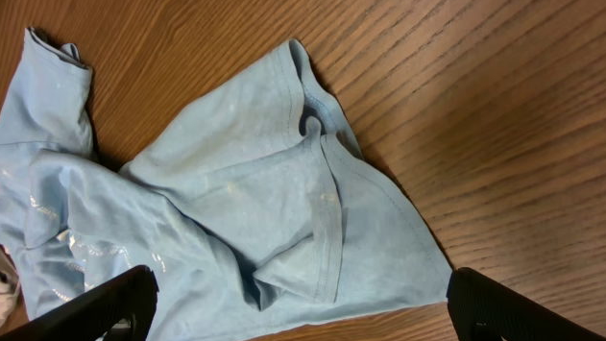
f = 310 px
[INFO] the spot at [438, 60] depth (from camera): 17.8 cm.
[INFO] camera-to-spot at [431, 37] distance: 17.5 cm.
[INFO] camera depth of the spot at [452, 270]: 21.0 cm.
[INFO] distance between the spot at [438, 60] and the spot at [150, 54]: 22.6 cm.
[INFO] farther-by the spot at [92, 173] vs the spot at [528, 204]: 10.8 cm.
[INFO] more remote of the spot at [150, 54] and the spot at [13, 104]: The spot at [13, 104].
[INFO] the spot at [452, 270] distance from the spot at [528, 204]: 6.4 cm.
